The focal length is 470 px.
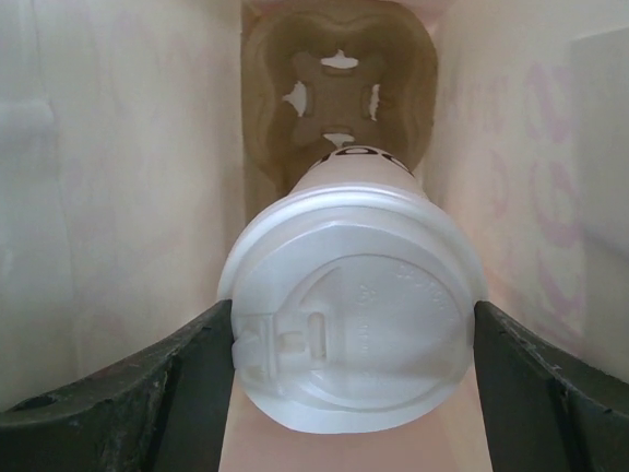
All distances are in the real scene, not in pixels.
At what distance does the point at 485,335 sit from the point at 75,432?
0.098 m

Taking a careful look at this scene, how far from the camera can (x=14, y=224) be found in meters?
0.133

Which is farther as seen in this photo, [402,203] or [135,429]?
[402,203]

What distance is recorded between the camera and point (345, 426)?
0.490ft

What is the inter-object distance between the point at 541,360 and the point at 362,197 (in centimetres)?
6.3

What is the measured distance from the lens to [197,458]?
0.107 m

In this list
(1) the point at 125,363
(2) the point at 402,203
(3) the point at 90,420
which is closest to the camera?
(3) the point at 90,420

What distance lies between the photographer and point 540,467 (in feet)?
0.281

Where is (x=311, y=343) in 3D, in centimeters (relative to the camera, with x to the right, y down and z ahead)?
(0.0, 3.2, 14.1)

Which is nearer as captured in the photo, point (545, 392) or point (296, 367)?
point (545, 392)

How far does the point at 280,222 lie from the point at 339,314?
3.1 centimetres

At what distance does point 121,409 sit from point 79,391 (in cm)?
1.2

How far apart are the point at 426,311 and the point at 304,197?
48mm

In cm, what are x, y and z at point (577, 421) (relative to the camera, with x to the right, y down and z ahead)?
(4.2, 3.0, 7.0)

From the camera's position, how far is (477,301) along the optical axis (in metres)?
0.135

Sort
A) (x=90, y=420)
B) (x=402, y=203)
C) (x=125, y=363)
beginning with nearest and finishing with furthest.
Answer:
(x=90, y=420) → (x=125, y=363) → (x=402, y=203)

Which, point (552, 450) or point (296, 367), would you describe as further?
point (296, 367)

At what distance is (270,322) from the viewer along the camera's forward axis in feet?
0.456

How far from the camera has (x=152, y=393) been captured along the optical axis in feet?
0.283

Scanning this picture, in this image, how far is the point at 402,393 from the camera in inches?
5.65

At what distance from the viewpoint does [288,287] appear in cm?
13.5

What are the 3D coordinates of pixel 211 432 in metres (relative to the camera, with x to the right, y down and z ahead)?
(-0.025, 0.048, 0.117)

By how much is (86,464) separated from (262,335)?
7.5cm
